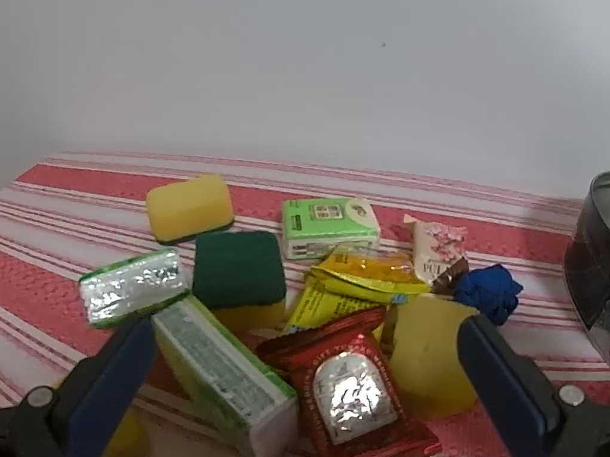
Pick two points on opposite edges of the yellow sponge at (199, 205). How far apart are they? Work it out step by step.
True span ≈ 7.1 cm
Edges: (148, 219), (231, 198)
Apparent span = √((231 - 148)² + (219 - 198)²) = 86 px
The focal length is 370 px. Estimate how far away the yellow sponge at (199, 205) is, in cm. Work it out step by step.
Depth = focal length × true span / apparent span = 370 × 7.1 / 86 = 30.5 cm
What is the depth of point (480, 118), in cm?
35.7
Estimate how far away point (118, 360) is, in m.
0.082
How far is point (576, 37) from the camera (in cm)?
28.3
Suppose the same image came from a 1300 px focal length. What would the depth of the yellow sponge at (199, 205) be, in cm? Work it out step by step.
Depth = focal length × true span / apparent span = 1300 × 7.1 / 86 = 107.3 cm
